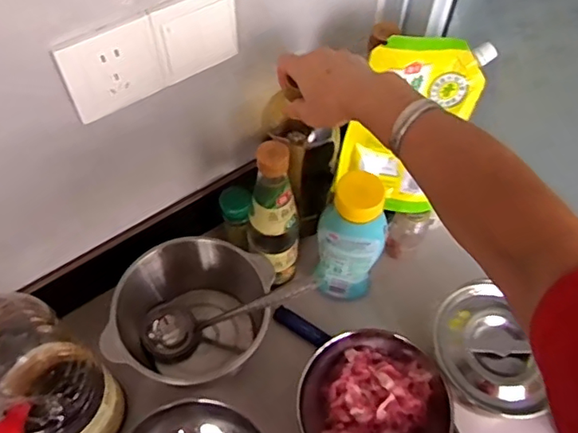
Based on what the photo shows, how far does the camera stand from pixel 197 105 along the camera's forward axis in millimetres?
603

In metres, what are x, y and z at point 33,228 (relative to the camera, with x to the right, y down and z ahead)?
(-0.261, 0.013, 0.575)

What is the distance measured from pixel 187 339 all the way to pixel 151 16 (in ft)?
1.310

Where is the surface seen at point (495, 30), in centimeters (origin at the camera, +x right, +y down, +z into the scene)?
(22.6, -20.4, 59.7)

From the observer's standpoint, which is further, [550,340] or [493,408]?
[493,408]

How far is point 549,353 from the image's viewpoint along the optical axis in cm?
31.3

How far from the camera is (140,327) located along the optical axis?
26.73 inches

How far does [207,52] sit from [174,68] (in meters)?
0.038

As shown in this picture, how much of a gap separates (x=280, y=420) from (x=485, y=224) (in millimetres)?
411

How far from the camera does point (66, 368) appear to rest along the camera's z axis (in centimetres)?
50.5

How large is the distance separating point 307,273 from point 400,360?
171 mm

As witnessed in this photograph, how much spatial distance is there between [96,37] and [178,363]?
408mm

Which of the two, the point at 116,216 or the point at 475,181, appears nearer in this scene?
the point at 475,181

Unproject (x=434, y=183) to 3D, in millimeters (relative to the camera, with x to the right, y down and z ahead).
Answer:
(108, -25, 408)

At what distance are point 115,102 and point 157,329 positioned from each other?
29.7cm

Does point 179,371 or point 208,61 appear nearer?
point 208,61

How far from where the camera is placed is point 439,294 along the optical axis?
721mm

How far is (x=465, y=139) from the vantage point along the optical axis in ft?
1.274

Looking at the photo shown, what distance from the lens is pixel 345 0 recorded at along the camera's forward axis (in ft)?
2.086

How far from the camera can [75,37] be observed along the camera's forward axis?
1.500ft

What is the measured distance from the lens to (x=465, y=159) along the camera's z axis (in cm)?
37.5

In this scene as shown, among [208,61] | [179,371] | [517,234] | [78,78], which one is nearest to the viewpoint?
[517,234]

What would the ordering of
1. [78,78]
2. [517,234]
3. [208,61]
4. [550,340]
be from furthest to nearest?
[208,61]
[78,78]
[517,234]
[550,340]
